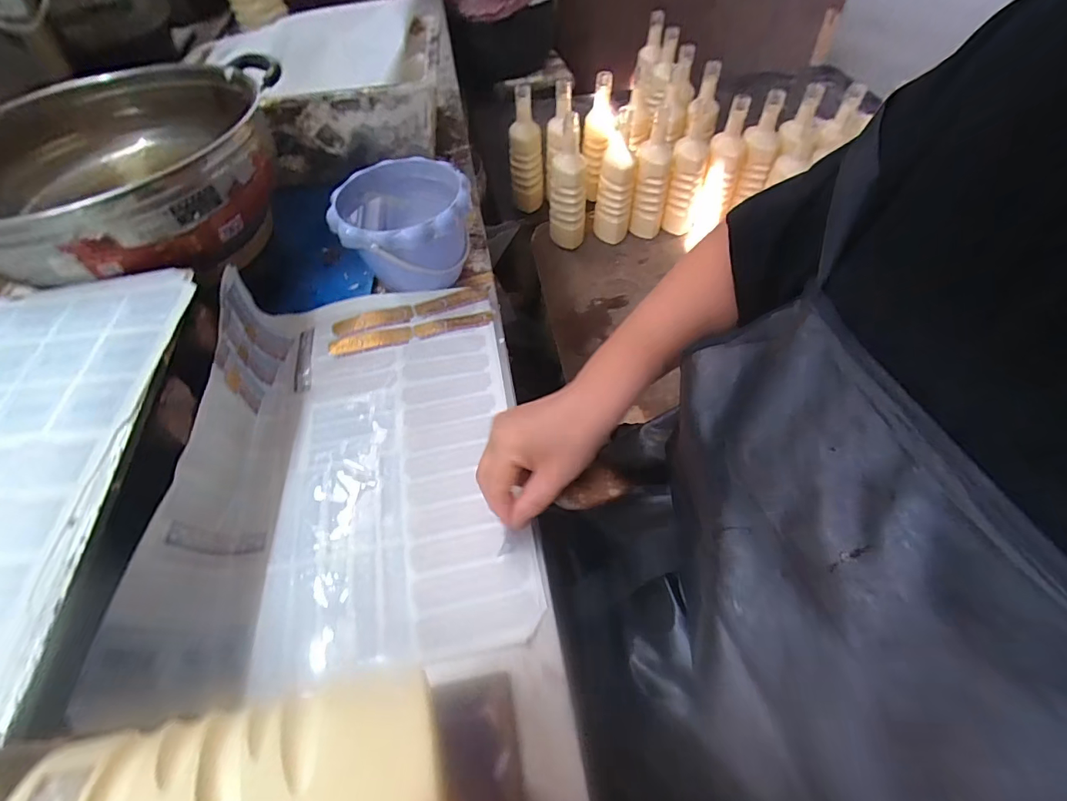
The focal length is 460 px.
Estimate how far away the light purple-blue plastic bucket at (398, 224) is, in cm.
54.0
